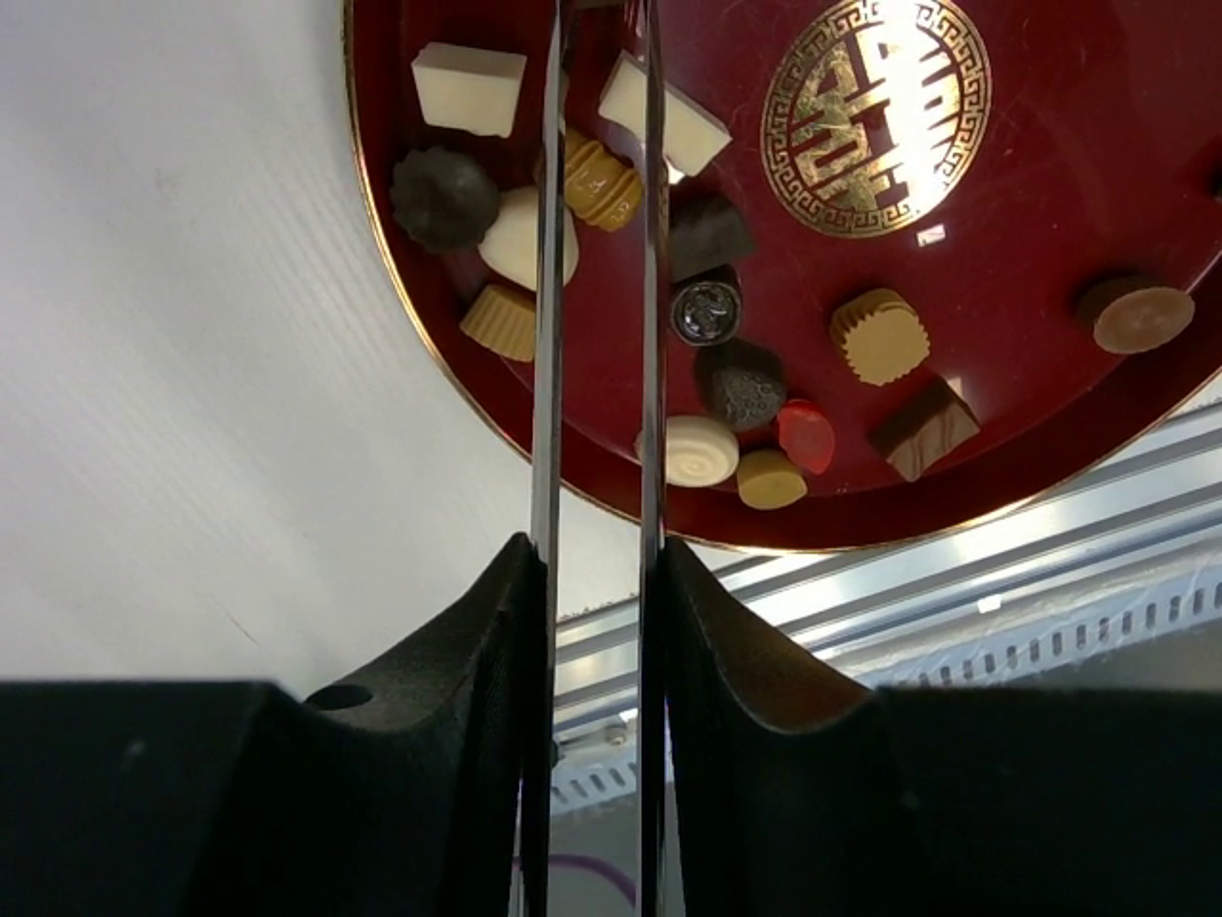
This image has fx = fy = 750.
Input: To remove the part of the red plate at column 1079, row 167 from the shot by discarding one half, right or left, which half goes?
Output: Right.
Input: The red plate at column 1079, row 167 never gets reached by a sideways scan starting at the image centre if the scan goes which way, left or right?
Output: Left.
